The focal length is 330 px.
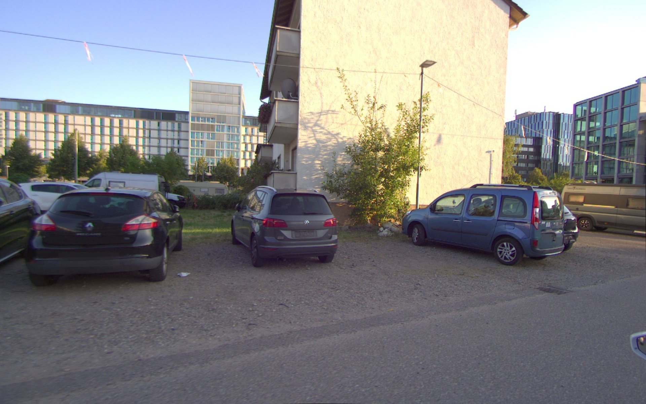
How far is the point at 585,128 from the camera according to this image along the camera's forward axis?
3090 inches

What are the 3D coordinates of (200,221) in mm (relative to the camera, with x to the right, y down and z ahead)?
(-5642, 733, 14887)

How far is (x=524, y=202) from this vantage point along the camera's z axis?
759 centimetres

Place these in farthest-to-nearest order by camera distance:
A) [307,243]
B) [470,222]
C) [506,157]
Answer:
[506,157] → [470,222] → [307,243]

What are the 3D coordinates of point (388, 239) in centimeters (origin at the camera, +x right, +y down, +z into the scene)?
(198, 106, 1038)

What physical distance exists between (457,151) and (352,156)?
5667mm

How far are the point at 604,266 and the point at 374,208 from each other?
7094 millimetres

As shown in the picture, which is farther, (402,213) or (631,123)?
(631,123)

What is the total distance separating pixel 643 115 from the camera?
216 feet

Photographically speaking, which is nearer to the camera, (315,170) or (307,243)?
(307,243)

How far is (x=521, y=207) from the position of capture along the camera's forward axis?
24.8ft

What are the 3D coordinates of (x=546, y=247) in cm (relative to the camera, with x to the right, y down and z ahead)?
(519, 97, 778)

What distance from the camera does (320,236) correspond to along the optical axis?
259 inches

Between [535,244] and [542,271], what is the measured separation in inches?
26.3

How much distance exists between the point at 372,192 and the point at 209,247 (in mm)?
6656

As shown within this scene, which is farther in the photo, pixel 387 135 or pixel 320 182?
pixel 320 182

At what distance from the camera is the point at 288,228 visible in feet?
20.9

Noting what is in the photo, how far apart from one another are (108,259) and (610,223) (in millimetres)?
21802

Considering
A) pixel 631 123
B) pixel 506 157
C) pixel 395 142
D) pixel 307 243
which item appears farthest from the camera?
pixel 631 123

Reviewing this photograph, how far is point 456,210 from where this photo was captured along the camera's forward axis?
8.94 m

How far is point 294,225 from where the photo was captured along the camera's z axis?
20.9 ft

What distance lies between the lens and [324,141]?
13641 millimetres

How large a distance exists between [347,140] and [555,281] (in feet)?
30.1
